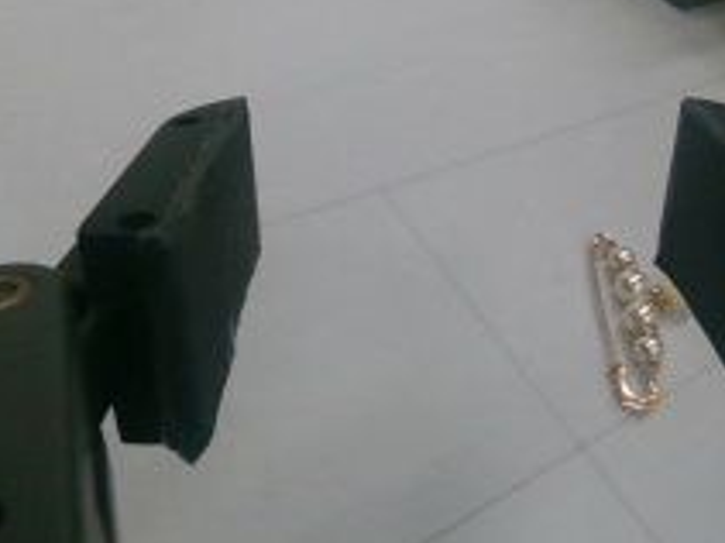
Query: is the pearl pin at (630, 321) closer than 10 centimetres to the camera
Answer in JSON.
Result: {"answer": false}
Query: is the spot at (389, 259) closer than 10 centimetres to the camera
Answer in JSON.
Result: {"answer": false}
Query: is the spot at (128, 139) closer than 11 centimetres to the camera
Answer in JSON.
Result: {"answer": false}
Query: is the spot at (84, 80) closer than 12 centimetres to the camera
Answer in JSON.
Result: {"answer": false}
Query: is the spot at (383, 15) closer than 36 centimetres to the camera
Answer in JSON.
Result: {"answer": true}
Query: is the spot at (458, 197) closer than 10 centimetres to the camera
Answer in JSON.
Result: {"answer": false}
